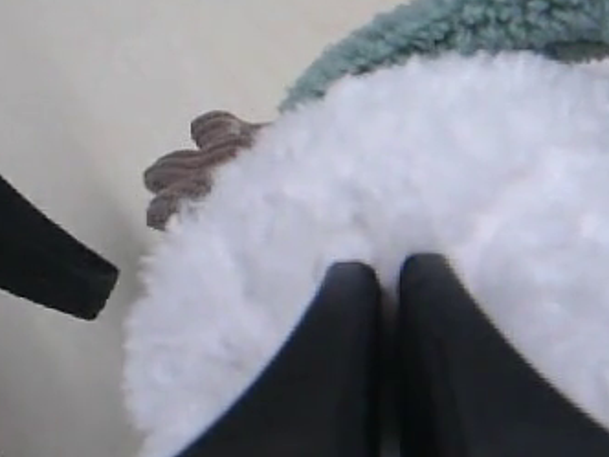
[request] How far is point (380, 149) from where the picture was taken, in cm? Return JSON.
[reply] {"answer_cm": 13.3}
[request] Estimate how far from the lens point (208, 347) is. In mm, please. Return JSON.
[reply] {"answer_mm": 132}
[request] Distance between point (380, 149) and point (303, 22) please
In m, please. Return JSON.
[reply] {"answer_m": 0.256}
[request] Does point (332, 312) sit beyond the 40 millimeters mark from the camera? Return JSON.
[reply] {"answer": true}
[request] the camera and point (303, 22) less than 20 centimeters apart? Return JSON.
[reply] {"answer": false}
